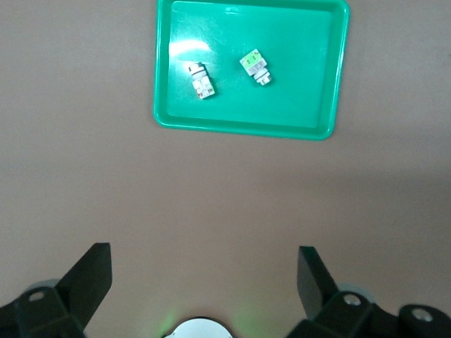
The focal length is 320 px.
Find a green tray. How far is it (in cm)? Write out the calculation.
Position in the image: (211, 26)
Edges: (155, 54), (341, 69)
Size in pixels = √((341 - 155)² + (69 - 54)²) = 187 px
Real size ≈ 33.5 cm
Depth = focal length · real size / size in pixels = 320 · 33.5 / 187 = 57.3 cm
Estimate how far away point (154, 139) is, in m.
0.63
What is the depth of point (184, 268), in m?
0.68
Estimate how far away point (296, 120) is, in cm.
60.8
